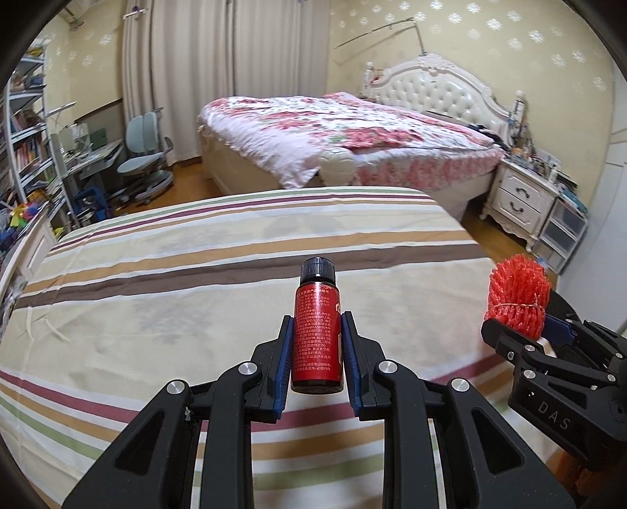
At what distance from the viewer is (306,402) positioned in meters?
0.139

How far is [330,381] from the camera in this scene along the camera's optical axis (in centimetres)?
9.0

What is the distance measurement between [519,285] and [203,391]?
0.608 ft

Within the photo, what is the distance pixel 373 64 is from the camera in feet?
6.953

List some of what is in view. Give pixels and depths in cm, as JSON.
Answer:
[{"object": "striped bedspread", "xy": [157, 313], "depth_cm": 18.4}, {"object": "small red bottle", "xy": [316, 337], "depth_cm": 10.0}]

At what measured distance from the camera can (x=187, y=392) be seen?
61 millimetres

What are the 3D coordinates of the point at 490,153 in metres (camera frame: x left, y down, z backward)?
(-1.134, -0.718, -1.151)

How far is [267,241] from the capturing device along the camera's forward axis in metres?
0.266

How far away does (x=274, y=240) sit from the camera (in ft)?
0.878

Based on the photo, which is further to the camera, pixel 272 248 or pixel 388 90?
pixel 388 90

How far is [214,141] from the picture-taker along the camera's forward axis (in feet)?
4.158

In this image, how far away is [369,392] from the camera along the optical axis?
6.8 centimetres

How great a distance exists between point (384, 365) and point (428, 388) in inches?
0.75

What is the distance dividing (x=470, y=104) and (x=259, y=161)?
6.816ft

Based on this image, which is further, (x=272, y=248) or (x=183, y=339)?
(x=272, y=248)

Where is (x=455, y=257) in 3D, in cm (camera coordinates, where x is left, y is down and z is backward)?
(-16.9, -0.7, -25.8)

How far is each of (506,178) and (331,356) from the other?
6.400ft

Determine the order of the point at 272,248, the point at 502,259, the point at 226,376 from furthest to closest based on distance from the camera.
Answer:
the point at 502,259
the point at 272,248
the point at 226,376
